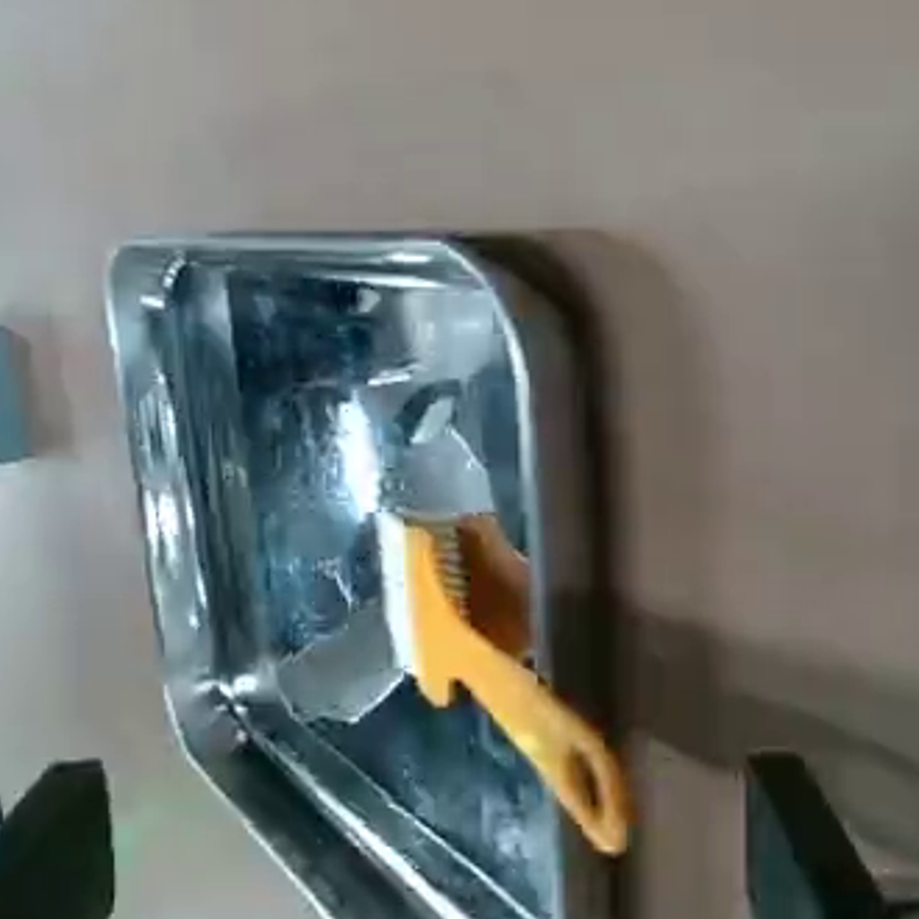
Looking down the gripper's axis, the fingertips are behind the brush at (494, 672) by 6.1 centimeters.
